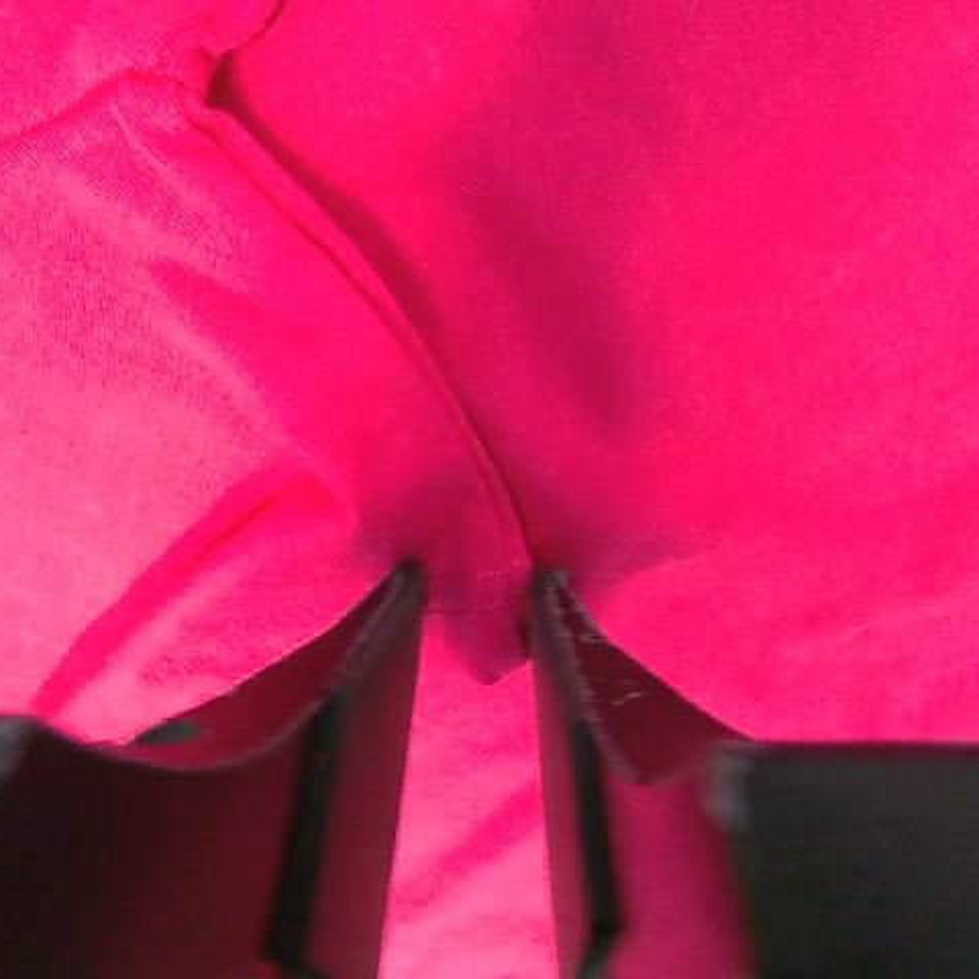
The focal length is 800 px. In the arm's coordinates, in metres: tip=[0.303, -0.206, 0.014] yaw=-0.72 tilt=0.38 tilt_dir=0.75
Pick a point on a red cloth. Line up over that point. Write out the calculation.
Red cloth: at (739, 311)
Going straight down, the gripper lands at: (475, 589)
Gap right in the picture ≈ 0.042 m
Gap up in the picture ≈ 0.053 m
Picture right, in the arm's axes = (cos(yaw), sin(yaw)) = (cos(-0.72), sin(-0.72)) = (0.752, -0.659)
Picture up, in the arm's axes = (-sin(yaw), cos(yaw)) = (0.659, 0.752)
Move = gap right * picture right + gap up * picture up = 0.042 * (0.752, -0.659) + 0.053 * (0.659, 0.752) = (0.067, 0.012) m
New position = tip + move = (0.303, -0.206) + (0.067, 0.012) = (0.370, -0.194) m
Distance to move = sqrt(0.067^2 + 0.012^2) = 0.068 m
Lined up already (within 0.02 m)? 0.068 >= 0.02, so no
